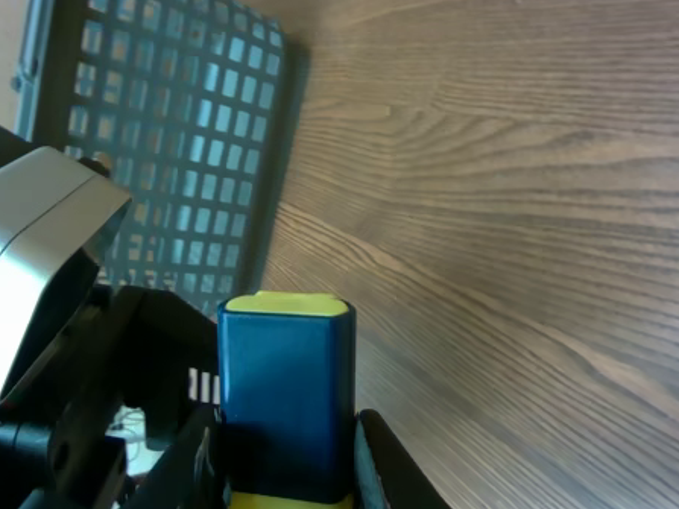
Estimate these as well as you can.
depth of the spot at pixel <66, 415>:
12.7 cm.
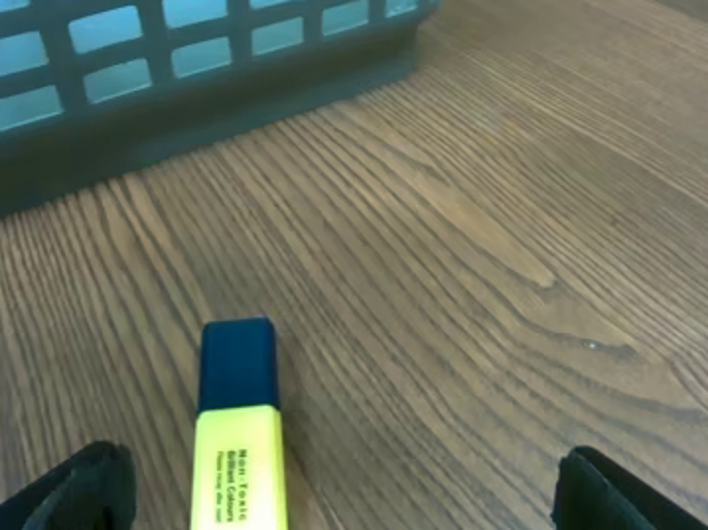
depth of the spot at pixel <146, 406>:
20.7 cm.
